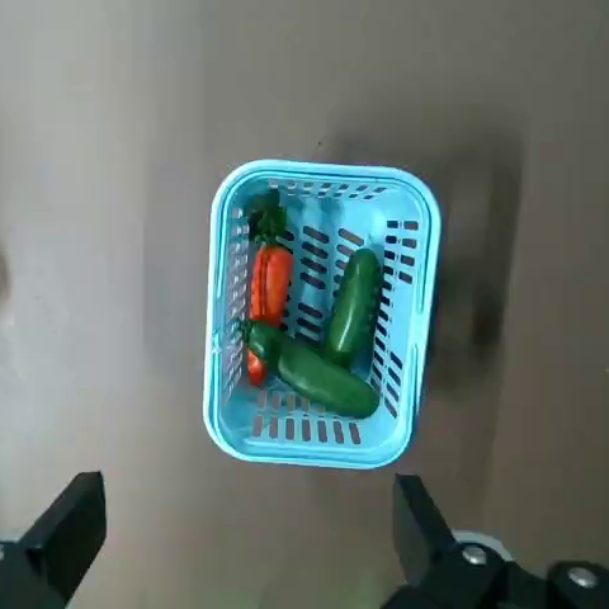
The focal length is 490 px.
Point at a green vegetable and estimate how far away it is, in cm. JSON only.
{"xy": [319, 379], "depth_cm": 52.6}
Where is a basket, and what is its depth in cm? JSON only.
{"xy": [344, 208], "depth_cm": 56.6}
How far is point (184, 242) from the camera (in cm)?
57.9
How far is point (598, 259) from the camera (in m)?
0.572
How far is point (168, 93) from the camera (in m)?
0.548
